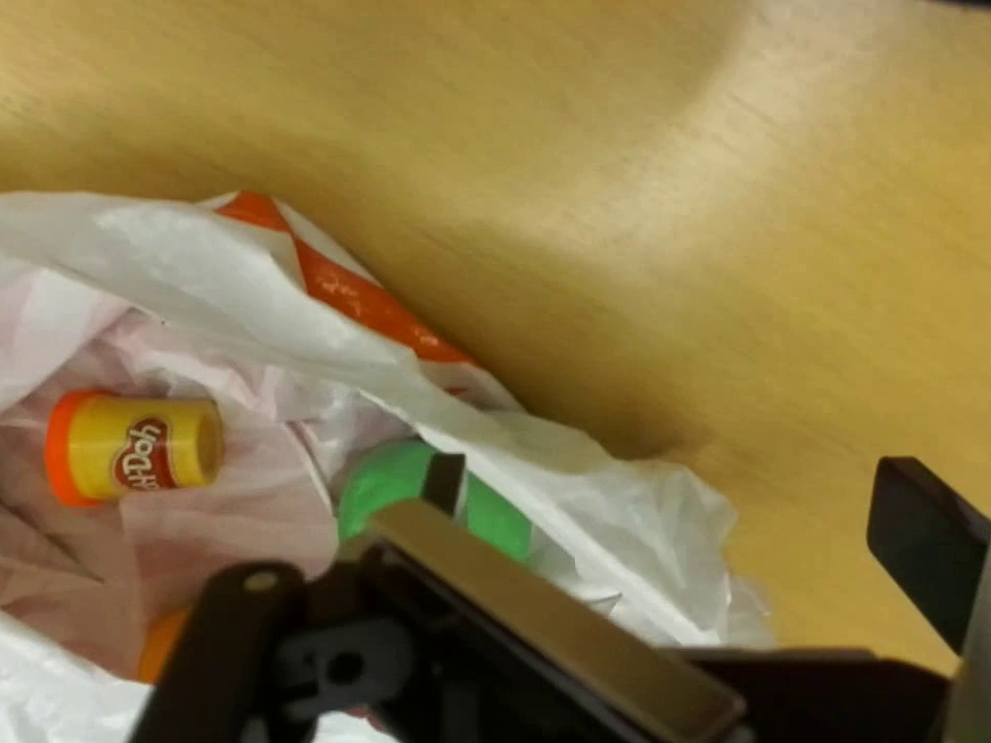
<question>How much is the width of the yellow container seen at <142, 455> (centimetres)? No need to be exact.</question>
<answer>4</answer>
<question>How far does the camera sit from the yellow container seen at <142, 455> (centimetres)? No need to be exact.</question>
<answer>31</answer>
